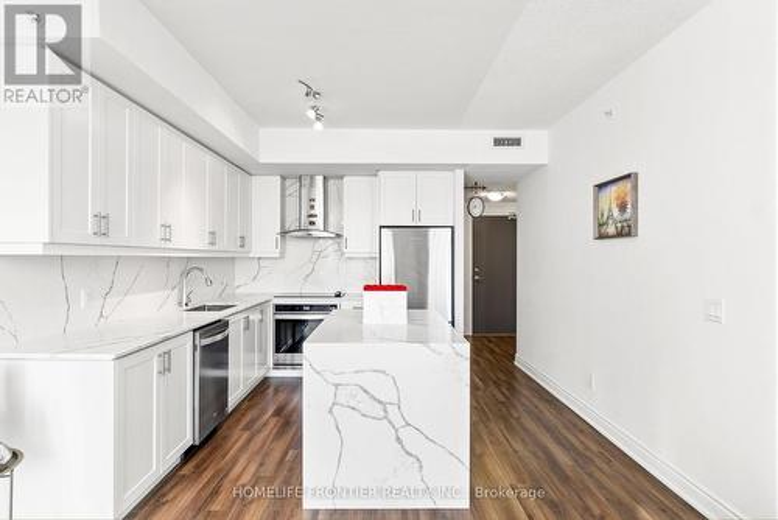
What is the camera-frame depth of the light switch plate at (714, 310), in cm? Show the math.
Opposite edges: (714, 299), (714, 322)
Actual size parallel to the image plane ≈ 11.8 cm
Apparent size = 322 − 299 = 23 px
Focal length ≈ 420 px
Depth = focal length × actual size / apparent size = 420 × 11.8 / 23 = 215.5 cm
